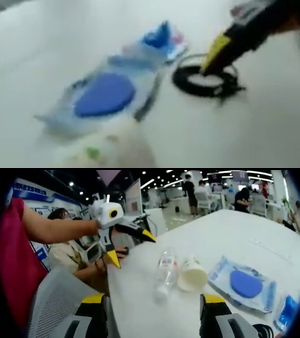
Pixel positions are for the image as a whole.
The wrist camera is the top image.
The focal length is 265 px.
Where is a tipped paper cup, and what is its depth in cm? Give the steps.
Location: (106, 162)
Opposite edges: (59, 165), (152, 150)
Span in pixels = sqrt((152 - 59)^2 + (165 - 150)^2) = 94 px
Real span ≈ 8.2 cm
Depth = focal length * real span / span in pixels = 265 * 8.2 / 94 = 23.1 cm
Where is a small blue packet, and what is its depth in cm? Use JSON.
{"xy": [158, 40], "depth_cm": 51.7}
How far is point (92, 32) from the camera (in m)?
0.64
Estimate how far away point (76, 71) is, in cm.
46.4
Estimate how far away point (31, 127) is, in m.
0.33
